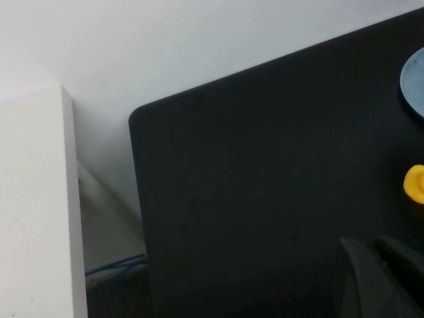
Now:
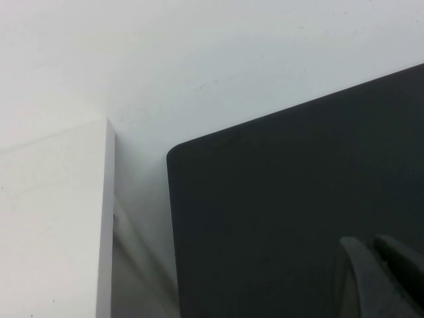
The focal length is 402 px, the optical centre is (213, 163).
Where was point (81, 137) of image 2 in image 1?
[35, 108]
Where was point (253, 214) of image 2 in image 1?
[218, 190]
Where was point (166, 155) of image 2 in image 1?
[128, 118]
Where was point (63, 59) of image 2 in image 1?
[5, 30]
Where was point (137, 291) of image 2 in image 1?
[108, 235]
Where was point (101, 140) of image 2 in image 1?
[58, 114]
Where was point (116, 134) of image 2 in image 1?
[72, 100]
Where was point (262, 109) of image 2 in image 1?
[225, 69]
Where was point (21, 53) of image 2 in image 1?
out of view
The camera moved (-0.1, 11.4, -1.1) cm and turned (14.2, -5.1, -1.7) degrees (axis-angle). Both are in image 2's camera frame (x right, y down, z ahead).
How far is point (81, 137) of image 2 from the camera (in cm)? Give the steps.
In image 1: (35, 108)
Lens distortion: small
Corrected for the turn = (35, 108) rotated by (-14.2, 5.1, 1.7) degrees = (77, 204)
Parallax in y = 204 − 137 = 67 px
Pixels from centre = 204 − 163 = 41 px
Depth = (focal length × move down − pixels from centre × move ahead) / parallax = (402 × 11.4 − 41 × (-1.1)) / 67 = (4582.8 − (-45.1)) / 67 = 4627.9 / 67 = 69.1 cm
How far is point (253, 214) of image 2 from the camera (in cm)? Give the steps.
In image 1: (218, 190)
Lens distortion: small
Corrected for the turn = (218, 190) rotated by (-14.2, 5.1, 1.7) degrees = (253, 295)
Parallax in y = 295 − 214 = 81 px
Pixels from centre = 295 − 163 = 132 px
Depth = (focal length × move down − pixels from centre × move ahead) / parallax = (402 × 11.4 − 132 × (-1.1)) / 81 = (4582.8 − (-145.2)) / 81 = 4728 / 81 = 58.4 cm
